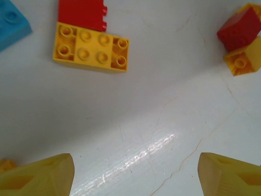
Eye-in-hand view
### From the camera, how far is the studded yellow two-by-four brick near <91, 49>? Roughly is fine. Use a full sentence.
The z-distance from the camera to the studded yellow two-by-four brick near <91, 49> is 152 mm.

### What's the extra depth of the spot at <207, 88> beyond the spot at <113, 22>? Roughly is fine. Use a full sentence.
The camera's distance to the spot at <207, 88> is greater than its distance to the spot at <113, 22> by 41 mm.

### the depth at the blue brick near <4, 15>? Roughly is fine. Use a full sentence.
The blue brick near <4, 15> is at a depth of 128 mm.

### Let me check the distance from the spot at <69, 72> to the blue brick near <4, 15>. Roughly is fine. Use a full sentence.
In the real scene, the spot at <69, 72> and the blue brick near <4, 15> are separated by 62 mm, point to point.

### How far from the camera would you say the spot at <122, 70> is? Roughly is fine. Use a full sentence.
Along the camera's viewing axis, the spot at <122, 70> is 162 mm out.

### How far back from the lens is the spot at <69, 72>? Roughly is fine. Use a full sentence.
The spot at <69, 72> sits 163 mm from the camera.

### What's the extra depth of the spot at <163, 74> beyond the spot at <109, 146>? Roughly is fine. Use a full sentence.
The depth gap between the spot at <109, 146> and the farther spot at <163, 74> is 28 mm.

